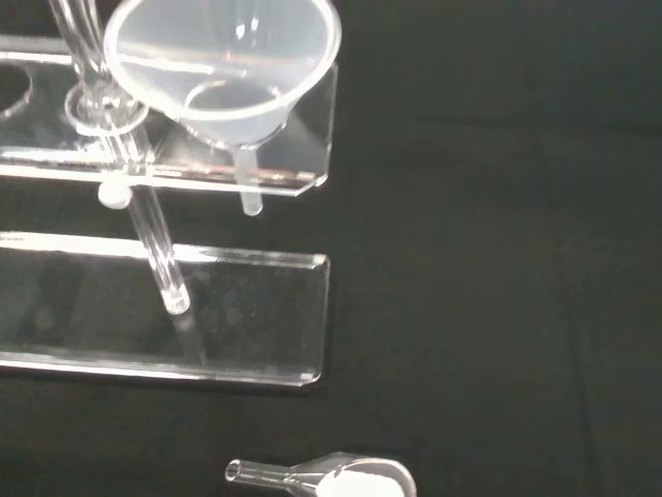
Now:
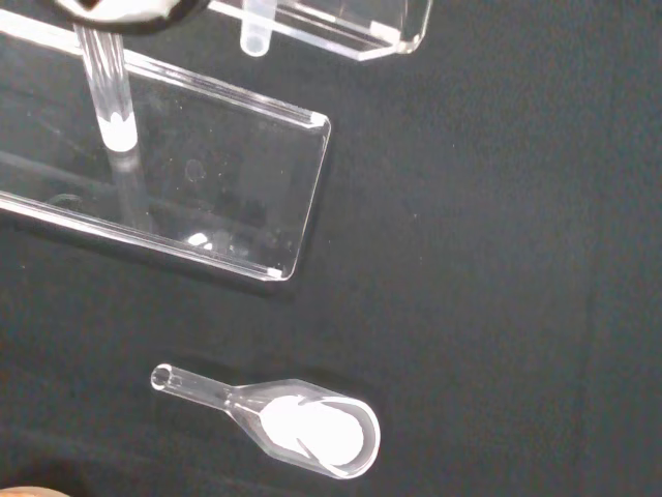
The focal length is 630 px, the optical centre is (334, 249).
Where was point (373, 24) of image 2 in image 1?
[300, 173]
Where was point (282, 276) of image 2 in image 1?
[313, 378]
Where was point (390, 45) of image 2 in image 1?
[310, 182]
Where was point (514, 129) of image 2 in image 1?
[472, 234]
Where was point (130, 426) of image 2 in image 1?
out of view
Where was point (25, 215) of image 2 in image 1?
[118, 374]
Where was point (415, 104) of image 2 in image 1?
[390, 233]
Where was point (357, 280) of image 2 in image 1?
[372, 370]
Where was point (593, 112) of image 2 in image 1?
[532, 207]
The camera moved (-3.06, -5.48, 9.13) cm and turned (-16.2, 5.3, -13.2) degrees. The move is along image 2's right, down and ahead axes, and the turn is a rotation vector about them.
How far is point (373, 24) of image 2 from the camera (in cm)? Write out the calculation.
In image 1: (300, 173)
Lens distortion: small
With the camera's turn undone = (300, 173) rotated by (16.2, -5.3, 13.2) degrees = (278, -33)
Parallax in x = 278 - 373 = -95 px
Pixels from centre = 278 - 334 = -56 px
Depth = (focal length · move right - pixels from centre · move ahead) / parallax = (630 · (-3.06) - (-56) · 9.13) / (-95) = (-1927.8 - (-511.28)) / (-95) = -1416.52 / (-95) = 14.9 cm
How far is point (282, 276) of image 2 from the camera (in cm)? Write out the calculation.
In image 1: (313, 378)
Lens distortion: small
With the camera's turn undone = (313, 378) rotated by (16.2, -5.3, 13.2) degrees = (247, 185)
Parallax in y = 185 - 276 = -91 px
Pixels from centre = 185 - 249 = -64 px
Depth = (focal length · move down - pixels from centre · move ahead) / parallax = (630 · (-5.48) - (-64) · 9.13) / (-91) = (-3452.4 - (-584.32)) / (-91) = -2868.08 / (-91) = 31.5 cm
